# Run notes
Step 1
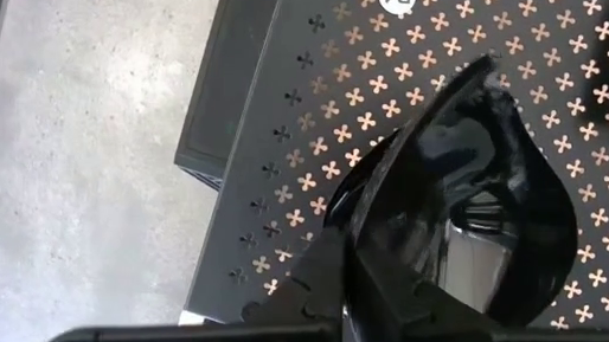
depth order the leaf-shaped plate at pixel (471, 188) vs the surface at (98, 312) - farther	The surface at (98, 312)
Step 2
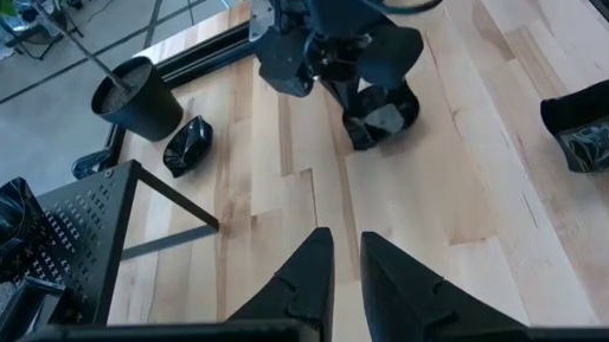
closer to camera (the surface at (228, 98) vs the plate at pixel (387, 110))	The plate at pixel (387, 110)
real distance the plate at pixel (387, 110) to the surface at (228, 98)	30.7 cm
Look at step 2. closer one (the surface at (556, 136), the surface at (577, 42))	The surface at (556, 136)
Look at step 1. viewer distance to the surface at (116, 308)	120.8 cm
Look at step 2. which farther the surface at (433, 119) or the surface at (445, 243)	The surface at (433, 119)
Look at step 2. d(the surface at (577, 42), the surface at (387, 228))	29.1 cm
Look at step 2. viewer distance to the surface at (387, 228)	39.4 cm
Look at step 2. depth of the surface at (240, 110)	60.1 cm
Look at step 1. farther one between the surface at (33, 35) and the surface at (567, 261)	The surface at (33, 35)
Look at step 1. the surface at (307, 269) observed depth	7.9 cm
